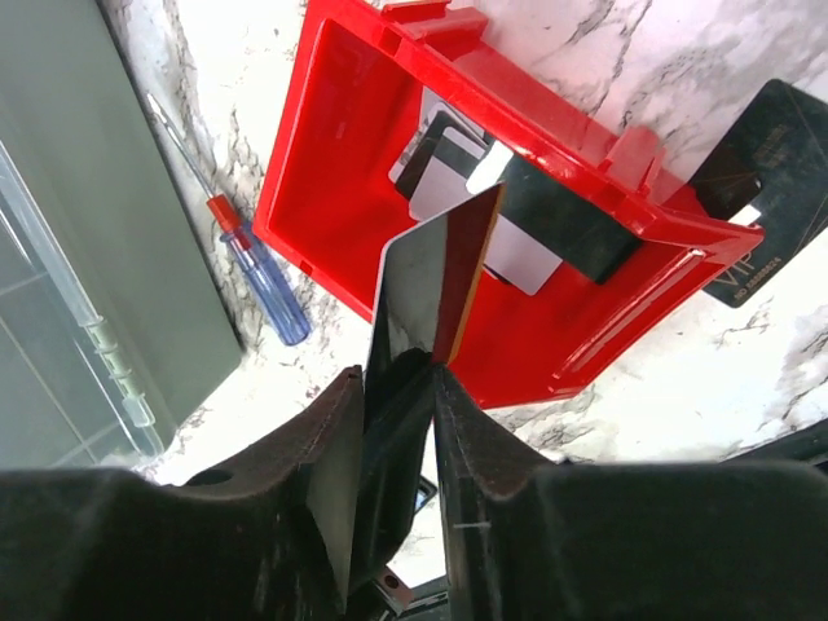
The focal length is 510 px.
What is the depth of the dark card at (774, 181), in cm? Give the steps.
Physical size ~ 8.3 cm
Edges: (763, 285), (786, 84)
Apparent size = sqrt((786 - 763)**2 + (285 - 84)**2) = 202 px
Depth = focal length * physical size / apparent size = 510 * 8.3 / 202 = 21.0 cm
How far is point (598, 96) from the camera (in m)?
0.217
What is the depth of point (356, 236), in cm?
26.4
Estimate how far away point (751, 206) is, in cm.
21.1
